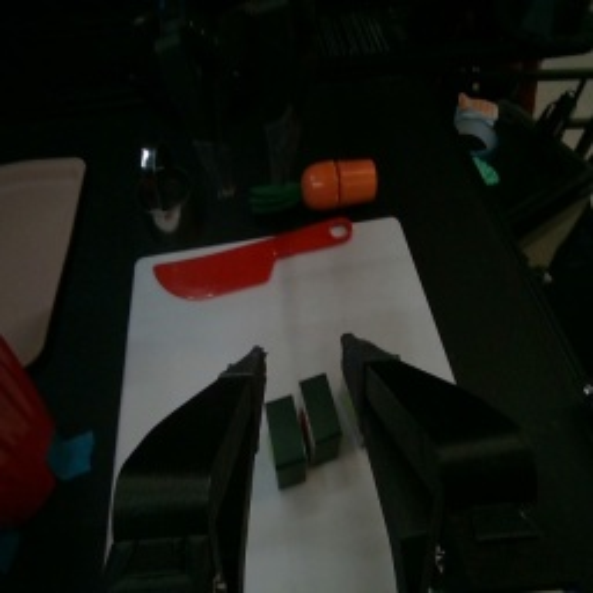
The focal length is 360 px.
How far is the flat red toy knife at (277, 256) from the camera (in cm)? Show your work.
True size ≈ 17.3 cm
Edge pixels: (164, 286), (348, 239)
Size in pixels = √((348 - 164)² + (286 - 239)²) = 190 px
Distance from the camera = focal length · true size / size in pixels = 360 · 17.3 / 190 = 32.8 cm
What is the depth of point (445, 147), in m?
0.408
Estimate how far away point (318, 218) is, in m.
0.358
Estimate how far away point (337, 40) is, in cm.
53.2
